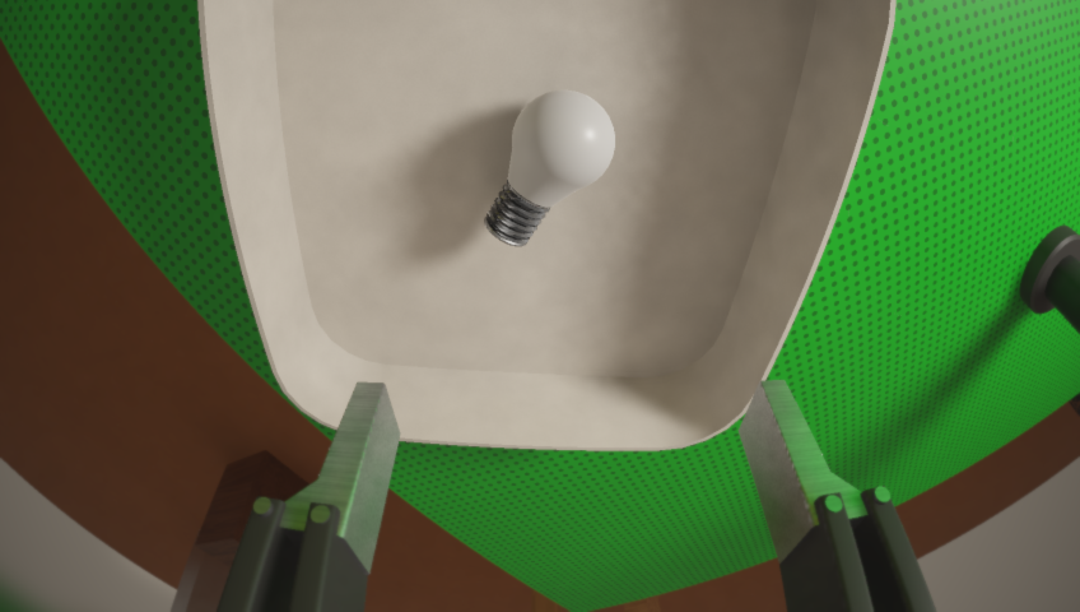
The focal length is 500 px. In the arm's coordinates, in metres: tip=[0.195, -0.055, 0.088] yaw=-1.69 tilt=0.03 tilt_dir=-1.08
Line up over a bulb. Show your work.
Bulb: at (550, 161)
Going straight down, the gripper lands at: (551, 188)
Offset right in the picture ≈ -0.003 m
Offset up in the picture ≈ 0.033 m
Picture right, in the arm's axes = (cos(yaw), sin(yaw)) = (cos(-1.69), sin(-1.69)) = (-0.119, -0.993)
Picture up, in the arm's axes = (-sin(yaw), cos(yaw)) = (0.993, -0.119)
Move = offset right * picture right + offset up * picture up = -0.003 * (-0.119, -0.993) + 0.033 * (0.993, -0.119) = (0.033, -0.001) m
Target = tip + move = (0.195, -0.055) + (0.033, -0.001) = (0.228, -0.056) m
Length of the move = sqrt(0.033^2 + (-0.001)^2) = 0.033 m
Already lined up (within 0.02 m)? 0.033 >= 0.02, so no
